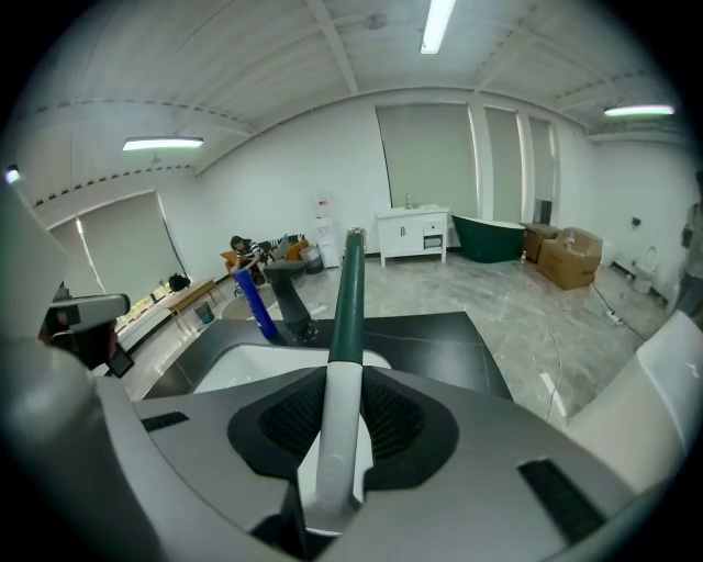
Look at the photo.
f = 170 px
I'd like the distance from the camera to point (289,156). I need it in m. Answer in JSON.
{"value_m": 2.30}
Is the distance from the camera to the handle at (349,291) greater than the distance to point (455,329)? Answer in JSON.
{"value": false}
what depth is point (405,146) at
I need it in m. Answer in JSON.
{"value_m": 2.01}
What's the distance from my viewpoint to point (307,171)? I need it in m. Answer in JSON.
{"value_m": 2.39}
what depth is point (401,295) at
I need it in m. Answer in JSON.
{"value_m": 1.76}
